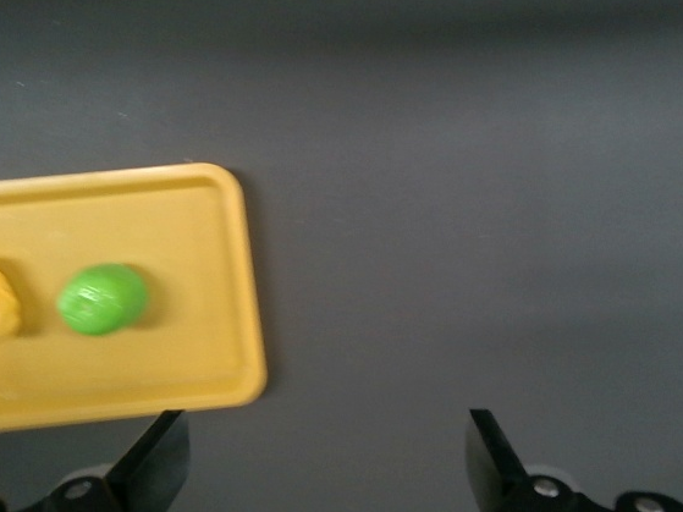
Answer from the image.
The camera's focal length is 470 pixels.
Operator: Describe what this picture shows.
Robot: A yellow tray holding a round green object and part of a yellow object sits on a dark grey surface, with two black gripper fingers at the bottom edge.
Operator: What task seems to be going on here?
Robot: The gripper may be picking items from the tray or placing them in it, but the photo doesn't make clear which.
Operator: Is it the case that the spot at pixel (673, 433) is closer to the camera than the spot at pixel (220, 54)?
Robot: No
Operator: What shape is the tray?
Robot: It is a rectangle with rounded corners.
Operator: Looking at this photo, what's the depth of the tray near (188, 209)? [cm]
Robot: Approximately 50.8 centimetres
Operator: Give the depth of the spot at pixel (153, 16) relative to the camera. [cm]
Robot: Approximately 48.0 centimetres
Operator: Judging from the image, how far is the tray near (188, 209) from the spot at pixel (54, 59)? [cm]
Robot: Approximately 20.0 centimetres
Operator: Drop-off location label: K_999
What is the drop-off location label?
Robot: The drop-off location label is K_999.
